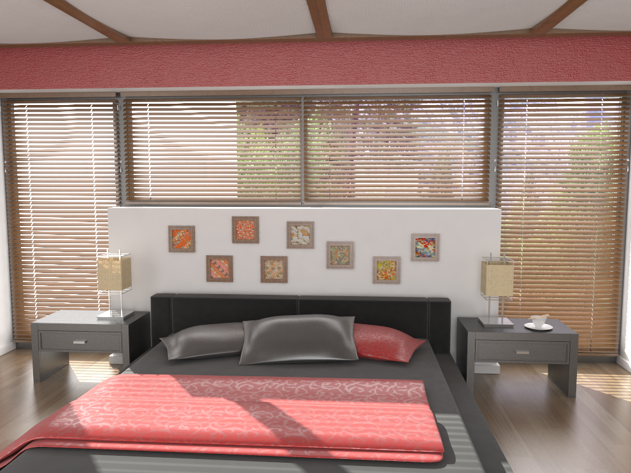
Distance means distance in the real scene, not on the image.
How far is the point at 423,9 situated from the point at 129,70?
2311mm

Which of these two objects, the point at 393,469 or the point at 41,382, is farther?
the point at 41,382

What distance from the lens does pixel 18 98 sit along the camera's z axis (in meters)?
4.53

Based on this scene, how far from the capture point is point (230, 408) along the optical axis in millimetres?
2589

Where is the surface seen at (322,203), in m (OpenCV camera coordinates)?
(0.05, -0.26, 4.38)

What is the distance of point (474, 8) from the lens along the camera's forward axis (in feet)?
9.94

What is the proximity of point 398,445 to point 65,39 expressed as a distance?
134 inches

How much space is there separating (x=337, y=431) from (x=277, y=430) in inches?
9.8

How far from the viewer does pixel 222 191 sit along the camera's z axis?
4.51 meters

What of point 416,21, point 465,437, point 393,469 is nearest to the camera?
point 393,469

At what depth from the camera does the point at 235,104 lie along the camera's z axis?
4367 millimetres

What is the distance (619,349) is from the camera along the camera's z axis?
436 centimetres

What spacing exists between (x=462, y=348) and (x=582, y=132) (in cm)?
187

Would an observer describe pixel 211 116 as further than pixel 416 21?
Yes

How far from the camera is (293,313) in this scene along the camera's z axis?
158 inches

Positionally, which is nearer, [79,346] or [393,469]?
[393,469]

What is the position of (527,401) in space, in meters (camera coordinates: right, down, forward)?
(1.35, 1.05, 3.61)

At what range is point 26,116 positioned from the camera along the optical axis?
450 centimetres

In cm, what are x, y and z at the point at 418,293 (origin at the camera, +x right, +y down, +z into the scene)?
(75, 42, 413)

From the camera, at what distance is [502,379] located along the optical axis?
3999 mm

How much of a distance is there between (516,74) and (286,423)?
297 cm

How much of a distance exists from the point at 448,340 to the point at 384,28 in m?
2.13

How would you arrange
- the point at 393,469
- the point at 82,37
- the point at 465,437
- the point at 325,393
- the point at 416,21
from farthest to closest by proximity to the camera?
the point at 82,37
the point at 416,21
the point at 325,393
the point at 465,437
the point at 393,469
